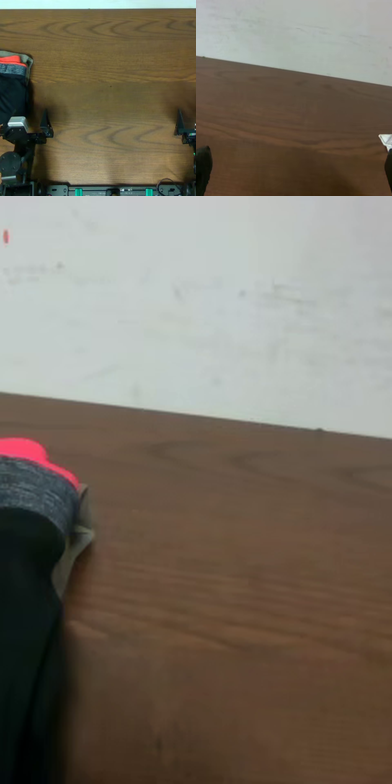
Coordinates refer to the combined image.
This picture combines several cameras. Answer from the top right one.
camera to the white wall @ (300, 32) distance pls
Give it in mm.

530

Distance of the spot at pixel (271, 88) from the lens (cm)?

48.9

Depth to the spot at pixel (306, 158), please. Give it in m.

0.302

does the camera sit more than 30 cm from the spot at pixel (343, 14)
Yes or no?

Yes

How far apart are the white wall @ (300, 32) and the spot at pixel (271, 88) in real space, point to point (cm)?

19.2

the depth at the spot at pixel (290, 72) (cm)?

59.5

